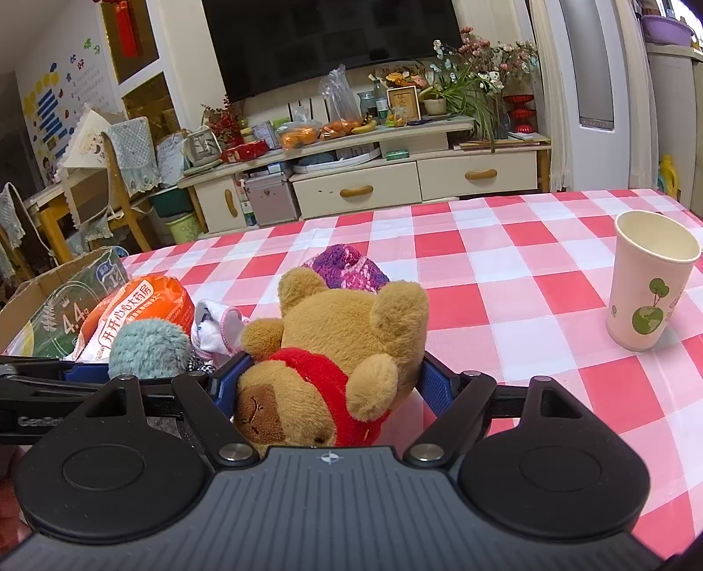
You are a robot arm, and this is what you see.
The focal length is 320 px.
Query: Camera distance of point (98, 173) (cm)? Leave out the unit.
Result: 124.9
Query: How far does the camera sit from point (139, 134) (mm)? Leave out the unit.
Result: 1333
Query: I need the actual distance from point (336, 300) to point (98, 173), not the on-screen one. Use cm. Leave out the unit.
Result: 168.5
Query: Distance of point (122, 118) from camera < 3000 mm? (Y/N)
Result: Y
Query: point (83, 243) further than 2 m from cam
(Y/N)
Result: N
